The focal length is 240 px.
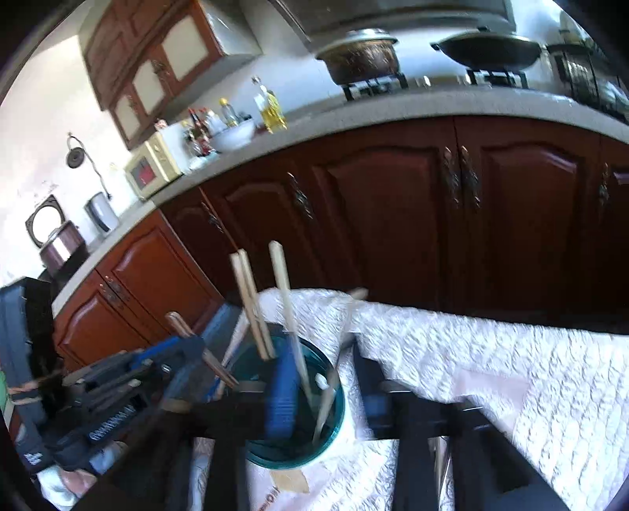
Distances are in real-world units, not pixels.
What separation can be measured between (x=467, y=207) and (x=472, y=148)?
14.4 centimetres

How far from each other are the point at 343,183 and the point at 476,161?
32.5 centimetres

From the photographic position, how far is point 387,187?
1.724 feet

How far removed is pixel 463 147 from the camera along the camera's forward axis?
374mm

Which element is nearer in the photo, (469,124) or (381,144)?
(469,124)

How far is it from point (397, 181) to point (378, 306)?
13.23 inches

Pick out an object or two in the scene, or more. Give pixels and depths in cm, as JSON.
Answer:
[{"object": "pale chopstick", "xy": [346, 326], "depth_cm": 31.9}, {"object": "cup", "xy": [338, 417], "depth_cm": 17.3}]

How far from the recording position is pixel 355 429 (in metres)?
0.250

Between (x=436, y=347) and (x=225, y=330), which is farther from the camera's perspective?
(x=225, y=330)

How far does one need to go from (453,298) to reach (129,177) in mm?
1787

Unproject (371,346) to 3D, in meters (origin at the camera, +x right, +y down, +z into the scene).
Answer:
(0.070, 0.086, 0.297)

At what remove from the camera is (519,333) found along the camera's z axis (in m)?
0.202

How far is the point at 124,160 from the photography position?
1.072 meters

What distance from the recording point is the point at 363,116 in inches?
15.83

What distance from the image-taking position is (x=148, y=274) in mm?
920

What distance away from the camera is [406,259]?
0.658 m

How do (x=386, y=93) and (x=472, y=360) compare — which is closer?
(x=472, y=360)

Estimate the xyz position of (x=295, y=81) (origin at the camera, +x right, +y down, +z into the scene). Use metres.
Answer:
(-0.097, -0.886, 0.819)
